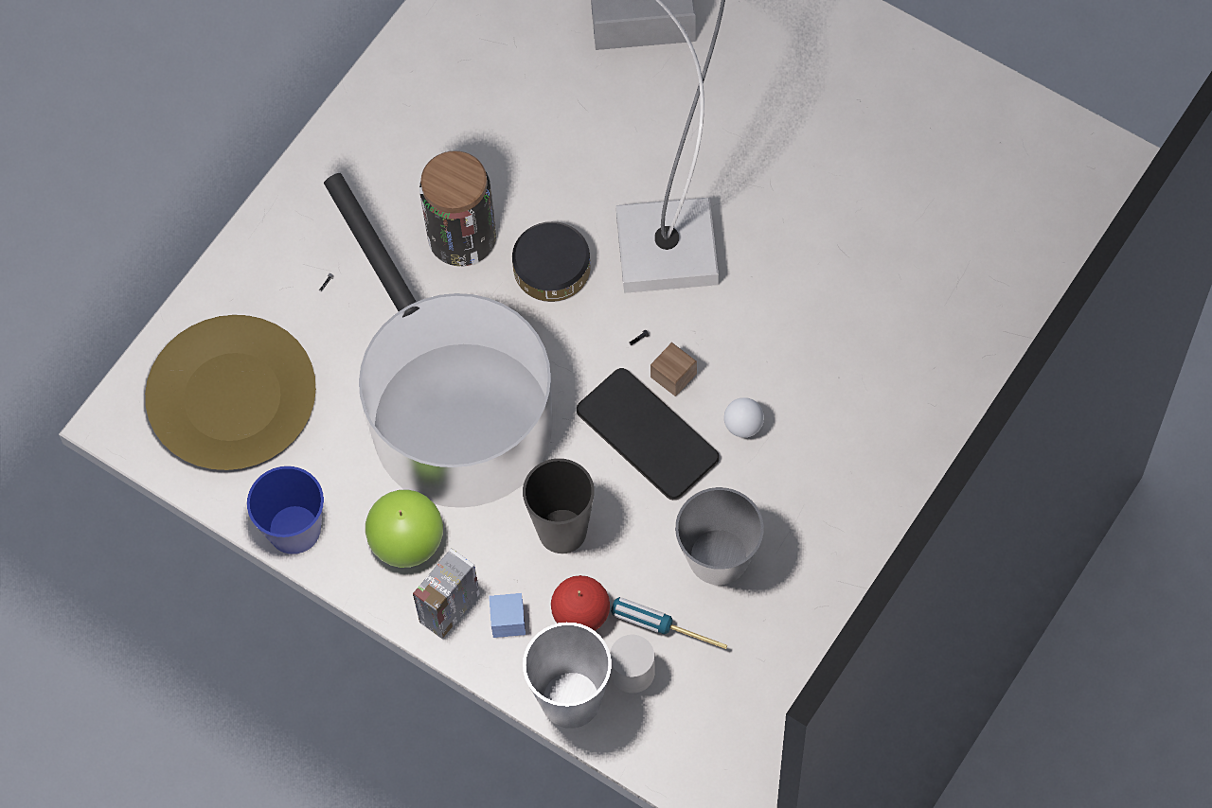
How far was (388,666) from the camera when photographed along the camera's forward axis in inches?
153.98

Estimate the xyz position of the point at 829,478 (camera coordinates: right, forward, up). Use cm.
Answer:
(23.8, 311.0, -7.9)

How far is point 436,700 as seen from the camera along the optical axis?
3.889 m

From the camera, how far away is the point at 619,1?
129.67 inches

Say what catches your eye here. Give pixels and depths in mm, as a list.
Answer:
- jar (457,208): 3105 mm
- cup (560,503): 3087 mm

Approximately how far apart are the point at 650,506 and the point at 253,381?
454mm

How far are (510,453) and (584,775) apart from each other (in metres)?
0.934

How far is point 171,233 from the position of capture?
13.754ft

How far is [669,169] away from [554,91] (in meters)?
0.166

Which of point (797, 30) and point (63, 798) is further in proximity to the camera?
point (63, 798)

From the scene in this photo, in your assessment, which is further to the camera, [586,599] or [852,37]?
[852,37]

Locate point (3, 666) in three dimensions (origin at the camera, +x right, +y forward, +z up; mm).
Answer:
(-808, 3925, -352)

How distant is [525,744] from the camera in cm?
386.1

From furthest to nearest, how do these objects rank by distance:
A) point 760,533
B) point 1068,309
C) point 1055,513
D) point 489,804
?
point 489,804, point 1055,513, point 760,533, point 1068,309

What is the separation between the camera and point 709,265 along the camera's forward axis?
318.7 cm

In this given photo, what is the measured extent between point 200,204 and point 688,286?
1.222 m

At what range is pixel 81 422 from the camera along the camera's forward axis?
3159 millimetres

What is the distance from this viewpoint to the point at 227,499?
3118 mm
